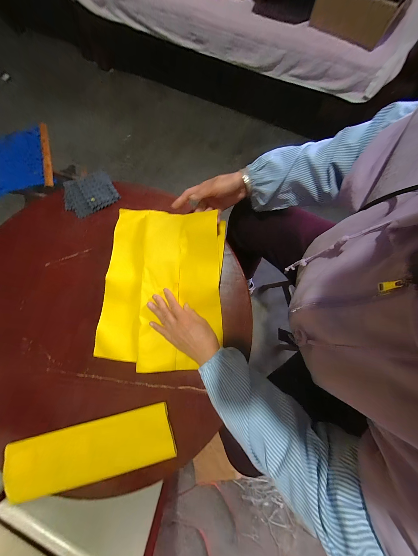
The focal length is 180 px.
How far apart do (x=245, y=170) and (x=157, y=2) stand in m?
1.177

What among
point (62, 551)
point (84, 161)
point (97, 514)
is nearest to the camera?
point (62, 551)

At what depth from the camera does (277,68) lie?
2.845 ft

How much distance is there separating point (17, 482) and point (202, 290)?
1.805 ft

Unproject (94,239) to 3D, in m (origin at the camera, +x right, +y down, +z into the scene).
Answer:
(-0.304, -0.101, 0.486)

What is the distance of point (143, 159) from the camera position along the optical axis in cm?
112.7

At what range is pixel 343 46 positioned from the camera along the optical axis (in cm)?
75.8

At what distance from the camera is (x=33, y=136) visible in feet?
2.733

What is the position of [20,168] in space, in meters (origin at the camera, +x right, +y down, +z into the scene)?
(-0.802, -0.469, 0.783)

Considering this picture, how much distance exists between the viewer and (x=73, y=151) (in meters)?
1.168

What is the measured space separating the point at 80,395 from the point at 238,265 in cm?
48.3

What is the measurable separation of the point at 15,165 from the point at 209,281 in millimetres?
1027

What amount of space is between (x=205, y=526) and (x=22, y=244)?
1.305 metres

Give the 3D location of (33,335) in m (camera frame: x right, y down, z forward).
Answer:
(-0.426, 0.141, 0.447)

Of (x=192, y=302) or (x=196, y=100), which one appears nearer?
(x=192, y=302)

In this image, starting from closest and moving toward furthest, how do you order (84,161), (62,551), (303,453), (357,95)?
1. (303,453)
2. (62,551)
3. (357,95)
4. (84,161)

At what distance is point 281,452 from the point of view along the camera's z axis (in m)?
0.250

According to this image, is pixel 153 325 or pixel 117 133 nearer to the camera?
pixel 153 325

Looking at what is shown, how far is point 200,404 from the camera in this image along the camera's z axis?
1.353ft

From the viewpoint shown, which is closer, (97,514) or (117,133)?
(97,514)

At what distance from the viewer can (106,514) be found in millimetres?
469

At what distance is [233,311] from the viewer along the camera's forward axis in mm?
453

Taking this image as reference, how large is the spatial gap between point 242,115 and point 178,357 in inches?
62.11
